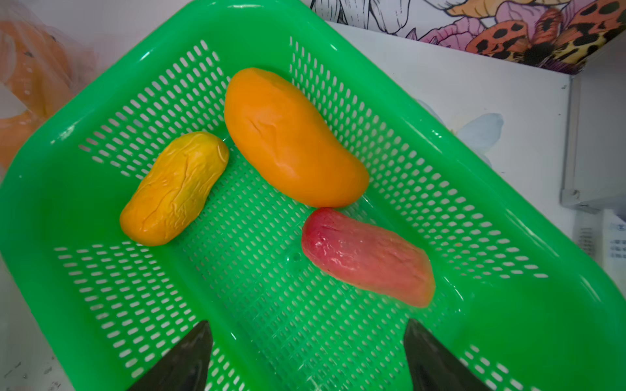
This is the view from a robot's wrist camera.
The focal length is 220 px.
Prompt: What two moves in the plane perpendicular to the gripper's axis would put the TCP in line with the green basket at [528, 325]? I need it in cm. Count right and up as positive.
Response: (15.3, -5.0)

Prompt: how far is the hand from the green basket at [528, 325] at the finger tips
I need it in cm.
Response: 16.5

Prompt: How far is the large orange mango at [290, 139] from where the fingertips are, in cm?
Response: 13.2

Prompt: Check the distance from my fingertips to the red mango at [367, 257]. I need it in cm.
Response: 9.2

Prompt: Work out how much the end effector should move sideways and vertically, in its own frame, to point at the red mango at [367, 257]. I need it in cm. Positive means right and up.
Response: (4.7, -2.5)

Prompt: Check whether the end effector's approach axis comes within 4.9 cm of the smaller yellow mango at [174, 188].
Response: no

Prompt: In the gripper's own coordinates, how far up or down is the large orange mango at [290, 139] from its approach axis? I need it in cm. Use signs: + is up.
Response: 5.2

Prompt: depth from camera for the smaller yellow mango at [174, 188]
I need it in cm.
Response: 19.9

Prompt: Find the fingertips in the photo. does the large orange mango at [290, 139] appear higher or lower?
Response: higher

